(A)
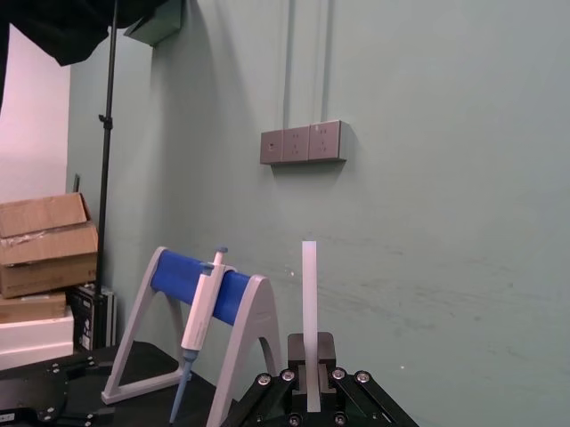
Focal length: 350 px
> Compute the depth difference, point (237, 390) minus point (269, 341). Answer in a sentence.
Subtracting the depth of point (269, 341) from that of point (237, 390) gives 56 centimetres.
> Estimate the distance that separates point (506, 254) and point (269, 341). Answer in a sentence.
As the crow flies, point (506, 254) to point (269, 341) is 43 centimetres.
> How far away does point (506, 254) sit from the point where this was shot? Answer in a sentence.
Seen from the camera, point (506, 254) lies at a depth of 59 centimetres.
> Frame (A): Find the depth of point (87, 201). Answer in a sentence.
From the lens, point (87, 201) is about 205 centimetres away.
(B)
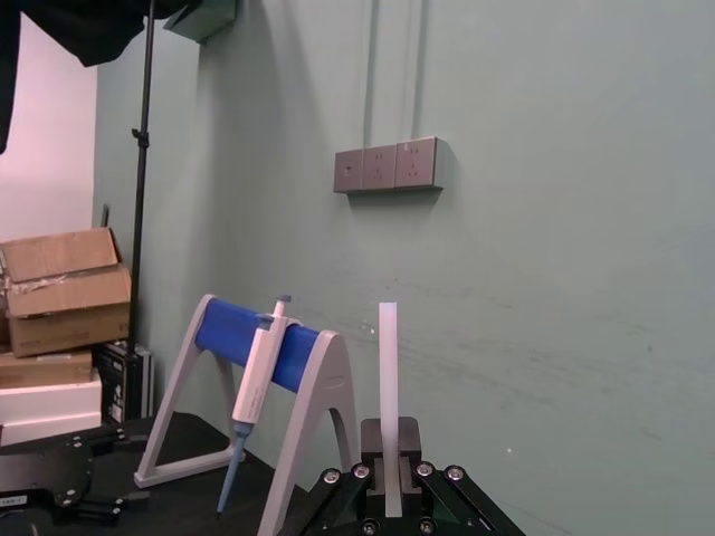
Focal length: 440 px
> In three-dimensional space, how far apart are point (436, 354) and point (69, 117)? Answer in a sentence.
Point (436, 354) and point (69, 117) are 240 centimetres apart.
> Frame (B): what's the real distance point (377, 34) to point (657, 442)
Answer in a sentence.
Point (377, 34) and point (657, 442) sit about 89 centimetres from each other.
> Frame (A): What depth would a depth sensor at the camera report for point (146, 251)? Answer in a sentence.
Point (146, 251) is at a depth of 149 centimetres.
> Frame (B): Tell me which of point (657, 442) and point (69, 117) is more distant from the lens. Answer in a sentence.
Depth comparison of point (657, 442) and point (69, 117): the farther is point (69, 117).
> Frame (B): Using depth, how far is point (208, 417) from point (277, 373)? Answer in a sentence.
The direct distance between point (208, 417) and point (277, 373) works out to 107 centimetres.
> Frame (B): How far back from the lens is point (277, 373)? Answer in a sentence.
By my estimate, point (277, 373) is 50 centimetres from the camera.
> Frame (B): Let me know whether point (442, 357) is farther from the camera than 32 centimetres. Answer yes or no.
yes
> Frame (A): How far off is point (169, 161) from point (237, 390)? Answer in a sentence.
Between point (237, 390) and point (169, 161), the distance is 87 centimetres.
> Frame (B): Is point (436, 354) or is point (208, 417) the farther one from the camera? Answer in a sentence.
Ranking point (436, 354) and point (208, 417) by depth, the farther comes out as point (208, 417).
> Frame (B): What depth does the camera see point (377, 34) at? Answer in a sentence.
Point (377, 34) lies at roughly 93 centimetres from the camera.
